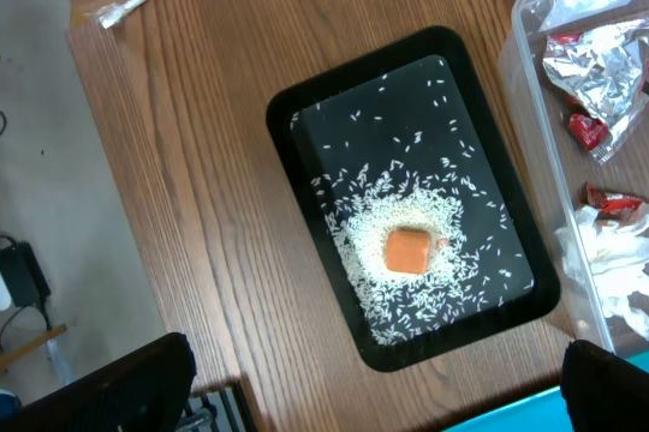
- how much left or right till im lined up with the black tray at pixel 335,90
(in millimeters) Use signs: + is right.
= -41
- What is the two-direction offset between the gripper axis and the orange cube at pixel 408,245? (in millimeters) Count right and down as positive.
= (27, 107)
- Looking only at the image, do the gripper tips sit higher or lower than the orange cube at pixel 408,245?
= lower
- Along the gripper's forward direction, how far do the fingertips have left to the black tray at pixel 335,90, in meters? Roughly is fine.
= 0.32
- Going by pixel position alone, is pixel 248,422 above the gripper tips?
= no
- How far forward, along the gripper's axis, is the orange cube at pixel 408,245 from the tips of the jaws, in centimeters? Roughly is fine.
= 24
